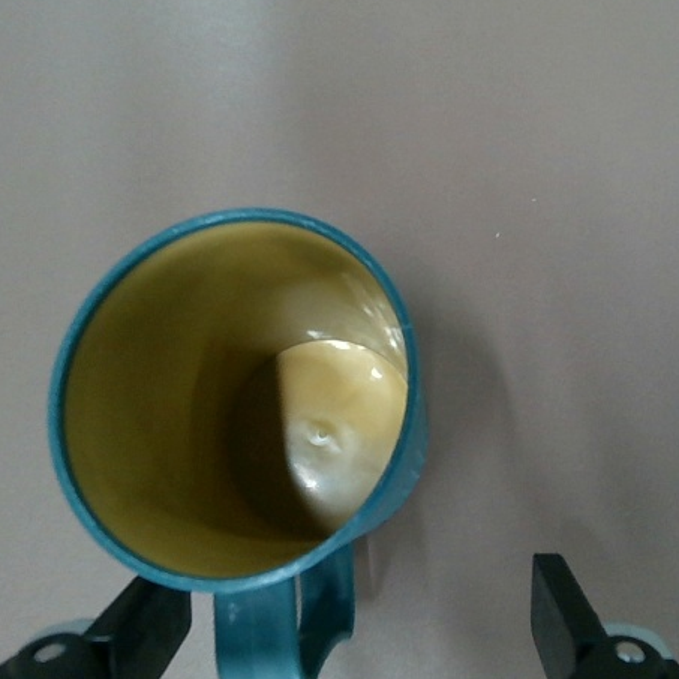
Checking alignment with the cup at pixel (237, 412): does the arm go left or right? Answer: Left
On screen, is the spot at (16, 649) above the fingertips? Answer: No
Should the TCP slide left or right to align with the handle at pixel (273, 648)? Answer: Left
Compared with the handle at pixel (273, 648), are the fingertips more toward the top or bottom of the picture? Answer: Top
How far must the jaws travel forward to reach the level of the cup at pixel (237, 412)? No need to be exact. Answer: Roughly 4cm
